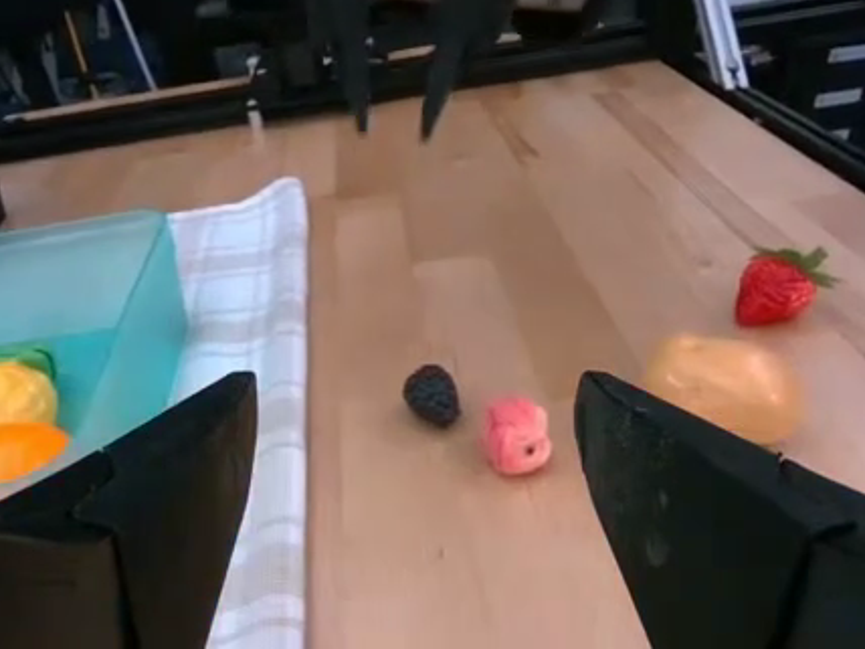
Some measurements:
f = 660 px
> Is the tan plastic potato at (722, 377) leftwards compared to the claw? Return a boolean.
False
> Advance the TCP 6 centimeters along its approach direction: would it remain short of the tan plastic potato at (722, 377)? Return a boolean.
True
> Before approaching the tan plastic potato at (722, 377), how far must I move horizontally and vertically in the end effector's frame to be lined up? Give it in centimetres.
Right 12.4 centimeters, down 5.7 centimeters
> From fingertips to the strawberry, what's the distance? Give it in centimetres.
26.6 centimeters
